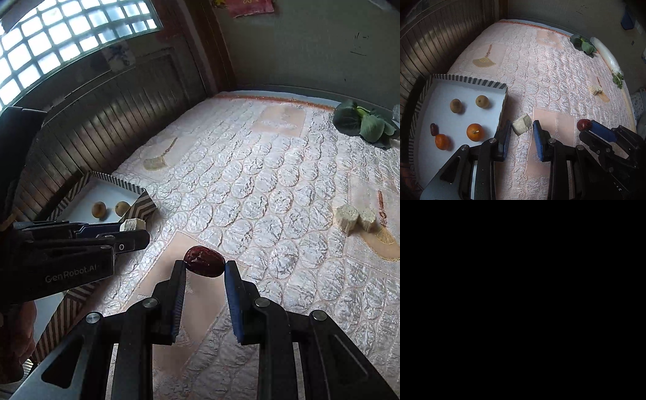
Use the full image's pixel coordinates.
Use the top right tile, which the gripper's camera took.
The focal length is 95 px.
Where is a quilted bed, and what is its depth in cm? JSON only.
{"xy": [553, 77], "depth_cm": 22.5}
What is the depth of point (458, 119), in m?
0.160
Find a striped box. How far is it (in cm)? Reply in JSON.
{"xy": [464, 81], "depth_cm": 17.1}
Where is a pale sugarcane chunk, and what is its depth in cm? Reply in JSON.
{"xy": [522, 126], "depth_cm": 10.9}
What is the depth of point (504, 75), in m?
0.215
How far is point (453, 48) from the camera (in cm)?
24.7
